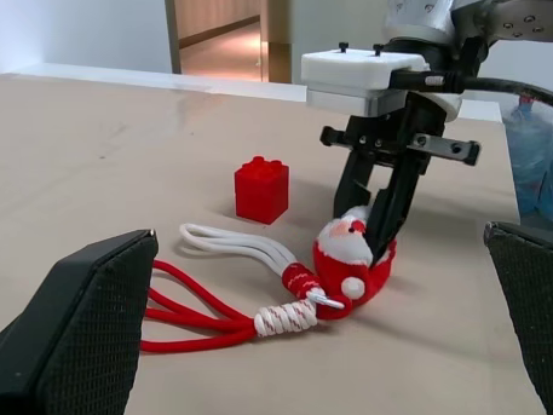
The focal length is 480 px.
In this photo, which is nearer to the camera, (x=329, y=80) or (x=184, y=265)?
(x=329, y=80)

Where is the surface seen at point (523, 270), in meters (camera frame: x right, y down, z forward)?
(0.045, 0.012, 0.086)

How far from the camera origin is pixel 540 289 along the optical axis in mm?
81

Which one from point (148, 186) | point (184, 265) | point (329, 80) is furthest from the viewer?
point (148, 186)

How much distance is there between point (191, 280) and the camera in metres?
0.282

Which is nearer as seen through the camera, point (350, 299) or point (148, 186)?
point (350, 299)

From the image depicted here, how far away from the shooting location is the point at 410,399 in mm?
211

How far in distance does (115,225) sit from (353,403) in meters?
0.216

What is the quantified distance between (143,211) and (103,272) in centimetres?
29.7

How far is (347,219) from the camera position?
27.1cm

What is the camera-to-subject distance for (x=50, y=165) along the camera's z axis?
1.445ft

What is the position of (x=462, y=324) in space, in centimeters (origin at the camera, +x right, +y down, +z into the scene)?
(10.0, 6.3, 25.4)

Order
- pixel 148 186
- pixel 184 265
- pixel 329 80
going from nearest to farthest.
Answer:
pixel 329 80 < pixel 184 265 < pixel 148 186

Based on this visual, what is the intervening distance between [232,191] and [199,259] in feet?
0.325

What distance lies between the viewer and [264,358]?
23.2 centimetres

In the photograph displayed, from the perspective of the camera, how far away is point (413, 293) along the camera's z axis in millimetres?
277

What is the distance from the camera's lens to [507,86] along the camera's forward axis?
0.226 m

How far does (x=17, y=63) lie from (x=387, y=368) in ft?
2.687

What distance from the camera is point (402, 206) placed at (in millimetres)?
269

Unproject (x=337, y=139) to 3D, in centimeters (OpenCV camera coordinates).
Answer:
(3.7, -4.1, 29.1)

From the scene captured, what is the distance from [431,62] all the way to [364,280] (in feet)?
0.421

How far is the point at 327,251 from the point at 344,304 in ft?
0.099

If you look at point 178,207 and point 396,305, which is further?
point 178,207
